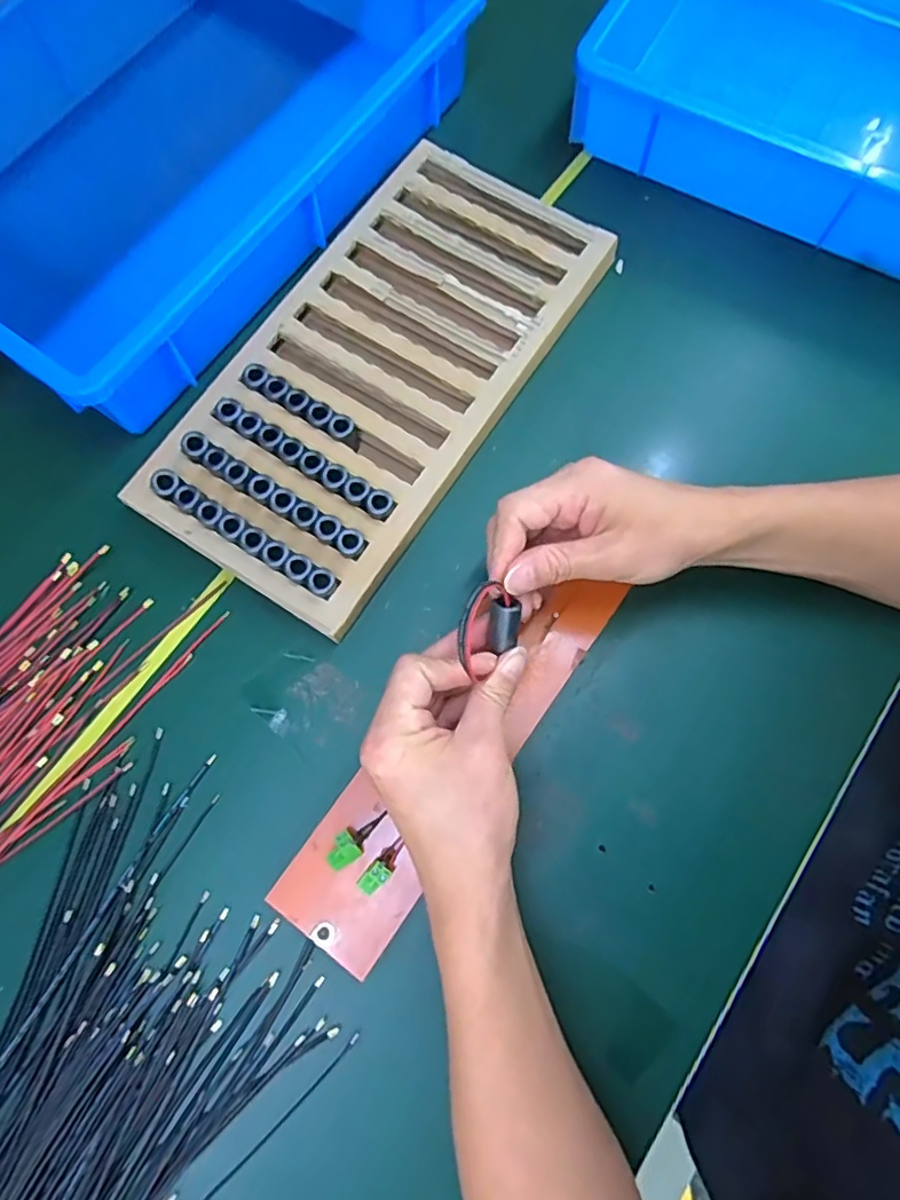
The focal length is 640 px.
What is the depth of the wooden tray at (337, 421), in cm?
45.2
